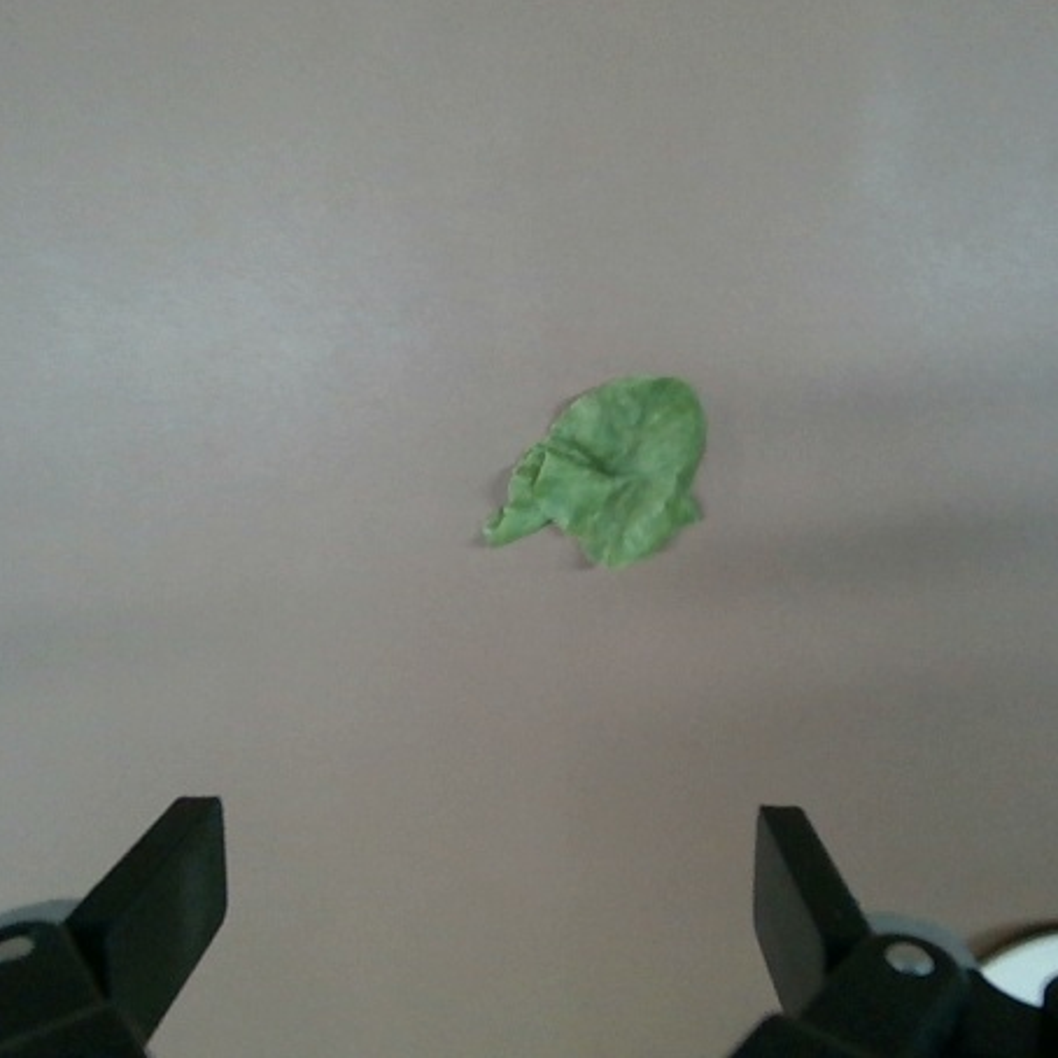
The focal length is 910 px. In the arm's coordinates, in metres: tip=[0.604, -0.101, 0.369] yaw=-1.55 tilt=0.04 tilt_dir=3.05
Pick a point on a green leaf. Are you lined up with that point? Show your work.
Green leaf: pixel (611, 476)
Spot straight below the gripper: (533, 535)
Gap right in the image ≈ 0.046 m
Gap up in the image ≈ 0.035 m
Image right, in the arm's axes = (cos(yaw), sin(yaw)) = (cos(-1.55), sin(-1.55)) = (0.021, -1.000)
Image up, in the arm's axes = (-sin(yaw), cos(yaw)) = (1.000, 0.021)
Move = gap right · image right + gap up · image up = 0.046 · (0.021, -1.000) + 0.035 · (1.000, 0.021) = (0.036, -0.045) m
Goal = tip + move = (0.604, -0.101) + (0.036, -0.045) = (0.640, -0.146) m
Distance to move = √(0.036² + (-0.045)²) = 0.058 m
Lined up (within 0.02 m)? 0.058 ≥ 0.02, so no
